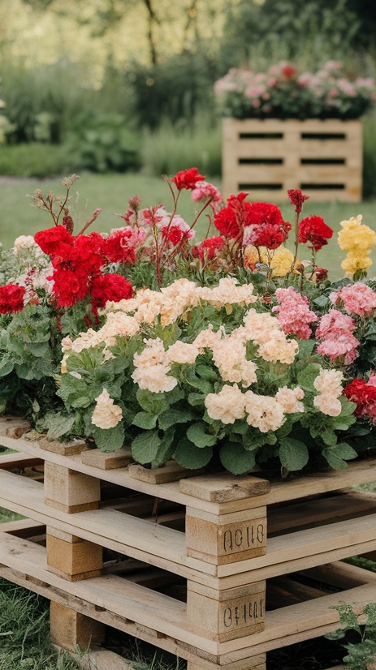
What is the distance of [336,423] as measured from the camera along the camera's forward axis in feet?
7.60

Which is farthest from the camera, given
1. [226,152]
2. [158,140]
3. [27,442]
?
[158,140]

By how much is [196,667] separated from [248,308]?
866 millimetres

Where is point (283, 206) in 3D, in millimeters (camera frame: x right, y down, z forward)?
(825, -1107, 9130)

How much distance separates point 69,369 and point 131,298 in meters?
0.25

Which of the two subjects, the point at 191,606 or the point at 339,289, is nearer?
the point at 191,606

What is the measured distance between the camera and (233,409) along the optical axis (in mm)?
2156

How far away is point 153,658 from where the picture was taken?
2555 millimetres

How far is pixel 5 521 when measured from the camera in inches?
132

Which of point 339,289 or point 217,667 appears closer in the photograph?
point 217,667

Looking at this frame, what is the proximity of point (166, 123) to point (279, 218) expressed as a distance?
33.6ft

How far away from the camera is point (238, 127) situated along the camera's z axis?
9.61m

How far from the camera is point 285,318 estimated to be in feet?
8.32

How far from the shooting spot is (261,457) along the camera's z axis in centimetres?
236

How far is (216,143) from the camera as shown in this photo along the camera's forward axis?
1073 centimetres

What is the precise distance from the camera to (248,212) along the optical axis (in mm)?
2935

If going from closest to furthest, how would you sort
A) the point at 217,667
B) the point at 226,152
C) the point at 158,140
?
1. the point at 217,667
2. the point at 226,152
3. the point at 158,140

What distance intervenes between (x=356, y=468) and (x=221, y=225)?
0.74m

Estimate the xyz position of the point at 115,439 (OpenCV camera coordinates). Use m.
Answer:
(-0.16, 0.23, 2.37)

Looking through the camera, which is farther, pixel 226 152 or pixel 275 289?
pixel 226 152

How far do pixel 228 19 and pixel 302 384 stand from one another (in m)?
12.5

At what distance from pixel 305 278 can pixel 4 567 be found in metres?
1.12

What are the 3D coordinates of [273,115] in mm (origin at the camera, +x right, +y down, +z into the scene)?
(784, -2019, 9712)
